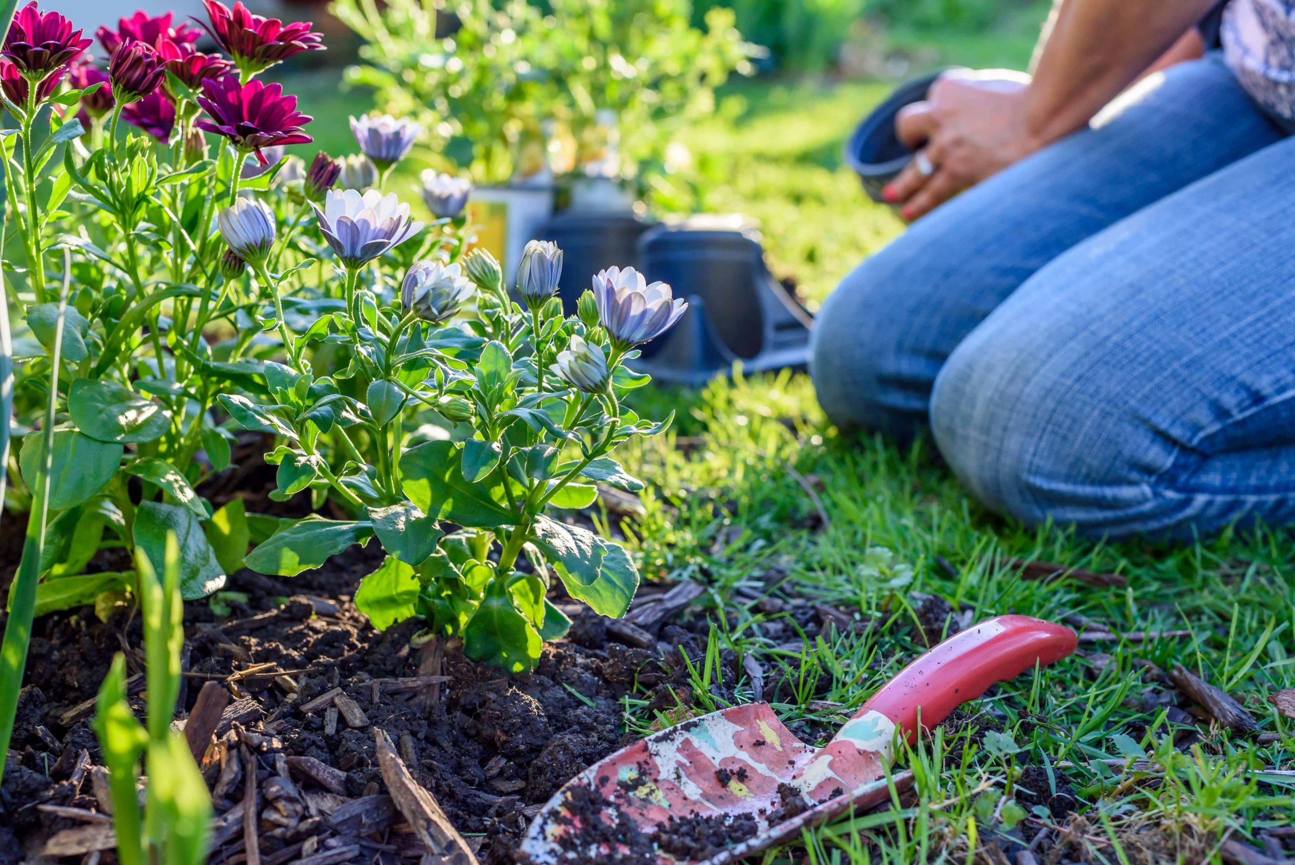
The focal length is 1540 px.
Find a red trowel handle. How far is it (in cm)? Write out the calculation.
Location: (966, 669)
Opposite edges: (855, 716), (1067, 628)
Apparent span = √((1067 - 855)² + (716 - 628)²) = 230 px
Actual span ≈ 11.0 cm
Distance from the camera = focal length · actual span / apparent span = 1540 · 11.0 / 230 = 73.7 cm
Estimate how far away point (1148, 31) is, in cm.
106.7
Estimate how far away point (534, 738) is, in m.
0.736
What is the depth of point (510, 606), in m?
0.743
